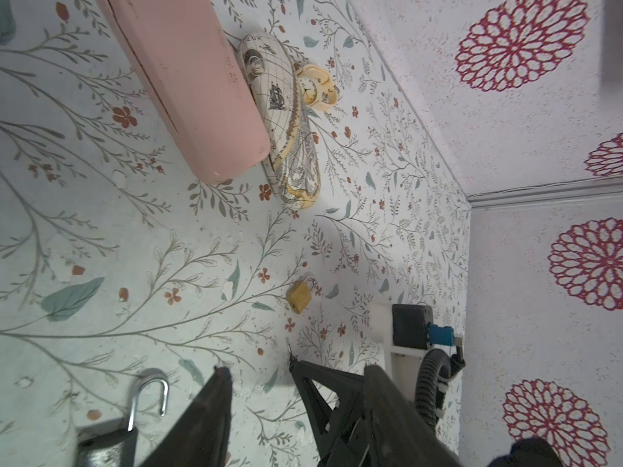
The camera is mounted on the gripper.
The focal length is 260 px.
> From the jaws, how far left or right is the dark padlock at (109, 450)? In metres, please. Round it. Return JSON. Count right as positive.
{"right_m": -0.12}
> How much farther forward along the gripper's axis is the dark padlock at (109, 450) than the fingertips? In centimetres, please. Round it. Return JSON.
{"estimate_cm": 3}
